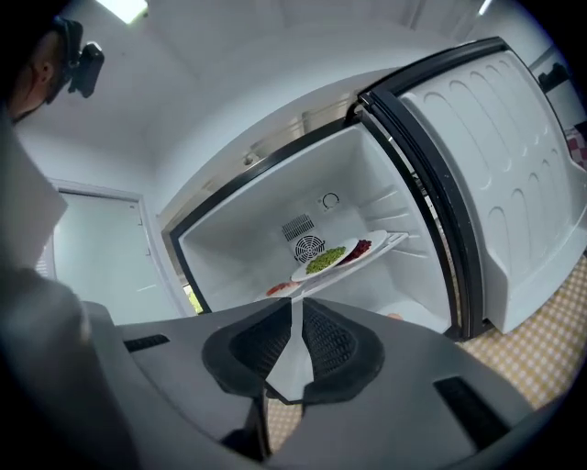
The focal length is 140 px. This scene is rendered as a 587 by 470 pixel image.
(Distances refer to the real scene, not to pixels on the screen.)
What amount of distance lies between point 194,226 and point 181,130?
199.0 centimetres

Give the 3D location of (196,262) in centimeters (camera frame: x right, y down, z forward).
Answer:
(-18.2, 5.8, 22.5)

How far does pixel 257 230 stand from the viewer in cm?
39.9

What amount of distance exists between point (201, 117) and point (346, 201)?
189.3 cm

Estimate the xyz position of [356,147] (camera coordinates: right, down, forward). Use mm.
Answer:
(107, -146, 206)

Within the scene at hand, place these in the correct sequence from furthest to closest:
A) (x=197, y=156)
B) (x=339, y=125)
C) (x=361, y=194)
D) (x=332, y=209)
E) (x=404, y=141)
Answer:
(x=197, y=156)
(x=332, y=209)
(x=361, y=194)
(x=339, y=125)
(x=404, y=141)

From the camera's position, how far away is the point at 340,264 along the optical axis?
22.7cm

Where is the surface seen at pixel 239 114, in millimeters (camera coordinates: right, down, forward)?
(-524, -1135, 1049)

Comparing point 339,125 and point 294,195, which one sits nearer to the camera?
point 339,125

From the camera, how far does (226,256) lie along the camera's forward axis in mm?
314

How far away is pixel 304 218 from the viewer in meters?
0.396

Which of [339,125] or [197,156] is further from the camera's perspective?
[197,156]

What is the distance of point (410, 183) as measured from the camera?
0.534 ft

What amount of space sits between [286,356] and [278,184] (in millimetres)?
389

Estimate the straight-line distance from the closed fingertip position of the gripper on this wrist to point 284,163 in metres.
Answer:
0.174

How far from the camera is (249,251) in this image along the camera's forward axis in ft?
1.331

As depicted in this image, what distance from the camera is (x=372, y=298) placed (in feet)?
1.188

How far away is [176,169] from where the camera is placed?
118.3 centimetres

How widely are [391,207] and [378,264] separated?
21.6 centimetres

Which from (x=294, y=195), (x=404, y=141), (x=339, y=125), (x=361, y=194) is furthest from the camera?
(x=294, y=195)

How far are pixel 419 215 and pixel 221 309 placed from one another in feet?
1.200

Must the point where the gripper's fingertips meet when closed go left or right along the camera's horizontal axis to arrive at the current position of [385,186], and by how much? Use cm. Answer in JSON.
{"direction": "right", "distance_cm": 16.1}

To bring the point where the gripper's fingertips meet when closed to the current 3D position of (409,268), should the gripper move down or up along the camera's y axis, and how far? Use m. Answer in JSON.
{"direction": "down", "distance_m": 0.026}

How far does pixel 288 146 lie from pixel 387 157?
15.1cm

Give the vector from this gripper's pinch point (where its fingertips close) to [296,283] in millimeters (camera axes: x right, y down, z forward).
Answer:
(12, 49, 160)

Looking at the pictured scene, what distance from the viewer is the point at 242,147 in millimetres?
1194

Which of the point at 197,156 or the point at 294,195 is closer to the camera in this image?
the point at 294,195
